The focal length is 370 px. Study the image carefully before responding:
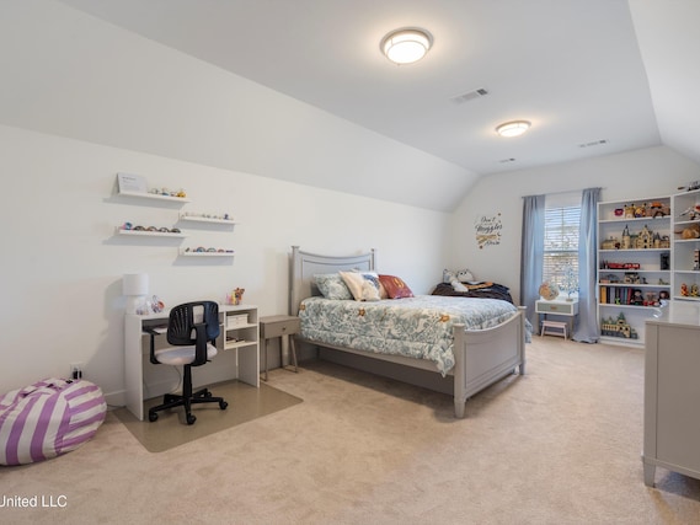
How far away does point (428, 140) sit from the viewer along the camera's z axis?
487cm

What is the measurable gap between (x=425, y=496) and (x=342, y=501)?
44 cm

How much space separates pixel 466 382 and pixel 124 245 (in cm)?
314

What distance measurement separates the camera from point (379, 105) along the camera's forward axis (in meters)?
3.76

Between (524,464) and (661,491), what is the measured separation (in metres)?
0.67

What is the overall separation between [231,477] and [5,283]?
87.1 inches

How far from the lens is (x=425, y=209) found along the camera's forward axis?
6.71 meters

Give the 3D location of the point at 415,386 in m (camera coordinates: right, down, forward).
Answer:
(0.65, 1.24, 3.69)

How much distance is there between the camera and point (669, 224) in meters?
5.06

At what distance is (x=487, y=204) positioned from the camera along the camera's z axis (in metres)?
6.86

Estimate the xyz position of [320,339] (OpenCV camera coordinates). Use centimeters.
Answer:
(-32, 86, 410)

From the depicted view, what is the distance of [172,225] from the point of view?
3.54m

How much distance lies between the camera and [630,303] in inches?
208

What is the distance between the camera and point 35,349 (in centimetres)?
285

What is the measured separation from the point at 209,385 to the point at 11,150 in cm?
254

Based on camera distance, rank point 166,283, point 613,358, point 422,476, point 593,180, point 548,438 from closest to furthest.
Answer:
point 422,476, point 548,438, point 166,283, point 613,358, point 593,180

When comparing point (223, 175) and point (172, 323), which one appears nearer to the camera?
point (172, 323)

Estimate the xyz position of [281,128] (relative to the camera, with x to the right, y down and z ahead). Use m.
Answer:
(-0.72, -1.41, 3.89)

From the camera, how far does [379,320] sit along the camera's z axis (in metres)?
3.53

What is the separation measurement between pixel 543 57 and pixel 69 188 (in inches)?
153

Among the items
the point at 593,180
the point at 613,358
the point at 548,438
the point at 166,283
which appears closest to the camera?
the point at 548,438

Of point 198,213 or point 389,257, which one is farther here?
point 389,257
